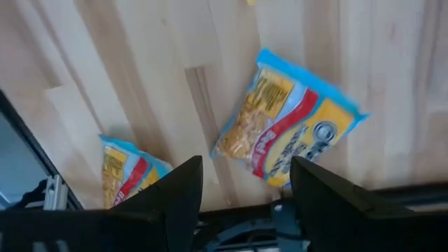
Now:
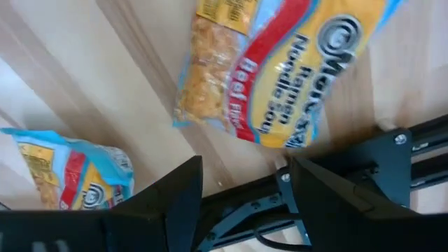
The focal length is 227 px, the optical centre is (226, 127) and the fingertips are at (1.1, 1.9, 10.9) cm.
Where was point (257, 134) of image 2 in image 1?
[266, 175]
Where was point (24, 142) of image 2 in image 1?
[109, 146]
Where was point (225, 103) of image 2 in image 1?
[251, 153]
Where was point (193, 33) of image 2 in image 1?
[242, 109]
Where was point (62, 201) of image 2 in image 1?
[121, 191]
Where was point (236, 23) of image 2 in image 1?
[268, 112]
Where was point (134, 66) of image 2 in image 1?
[195, 113]
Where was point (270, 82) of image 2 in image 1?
[281, 147]
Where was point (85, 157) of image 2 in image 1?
[149, 165]
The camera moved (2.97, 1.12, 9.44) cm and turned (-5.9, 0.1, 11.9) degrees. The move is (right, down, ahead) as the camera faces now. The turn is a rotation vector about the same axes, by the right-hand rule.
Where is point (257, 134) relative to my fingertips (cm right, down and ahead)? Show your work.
Same point in image 1: (266, 175)
Lens distortion: small
Corrected for the turn = (266, 175) rotated by (5.9, -0.1, -11.9) degrees = (272, 142)
Parallax in x = 272 - 257 = 15 px
Pixels from centre = 272 - 226 = 46 px
Depth = (focal length · move right - pixels from centre · move ahead) / parallax = (227 · 2.97 - 46 · 9.44) / 15 = (674.19 - 434.24) / 15 = 239.95 / 15 = 16.0 cm
Right of the camera = (x - centre x) · depth / focal length = (257 - 226) · 16.0 / 227 = 2.2 cm
Down from the camera = (y - centre y) · depth / focal length = (134 - 127) · 16.0 / 227 = 0.5 cm
Offset = (right, down, depth) - fingertips = (2.2, 0.5, 16.0) - (1.1, 1.9, 10.9) = (1.1, -1.4, 5.1) cm
Is that point where the fingertips would close? no
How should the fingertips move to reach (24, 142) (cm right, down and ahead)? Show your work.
Same point in image 1: (109, 146)
Lens distortion: small
Corrected for the turn = (109, 146) rotated by (5.9, -0.1, -11.9) degrees = (113, 146)
Parallax in x = 113 - 24 = 89 px
Pixels from centre = 113 - 226 = -113 px
Depth = (focal length · move right - pixels from centre · move ahead) / parallax = (227 · 2.97 - (-113) · 9.44) / 89 = (674.19 - (-1066.72)) / 89 = 1740.91 / 89 = 19.6 cm
Right of the camera ≈ -17.7 cm
Down from the camera ≈ 1.3 cm
Offset = (right, down, depth) - fingertips = (-17.7, 1.3, 19.6) - (1.1, 1.9, 10.9) = (-18.8, -0.6, 8.7) cm
Is that point where the fingertips would close? no
